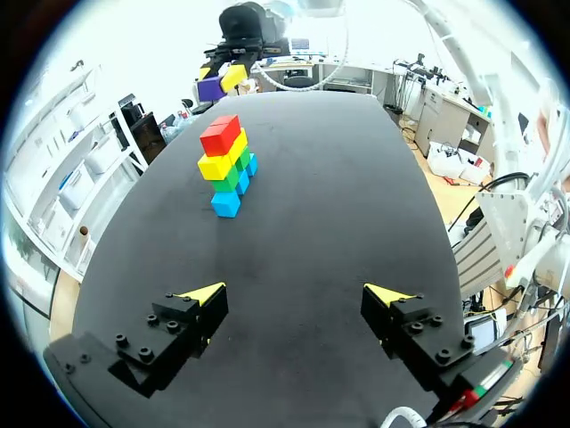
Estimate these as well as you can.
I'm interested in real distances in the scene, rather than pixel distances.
Input: What is the direct line distance between the spot at pixel [293, 150] and the spot at pixel [312, 114]?
Output: 206 mm
Input: What is the depth value of the spot at pixel [446, 168]?
Output: 1334 mm
Input: depth of the spot at pixel [295, 240]
Output: 237 mm
Input: How long would a straight line from the spot at pixel [276, 252] to the spot at pixel [295, 240] be?
Output: 29 mm
Input: Would the spot at pixel [293, 150] be farther from the viewpoint than the spot at pixel [312, 114]?
Output: no
Input: Relative to the camera, is the spot at pixel [341, 347] nearer than the spot at pixel [244, 243]?
Output: yes
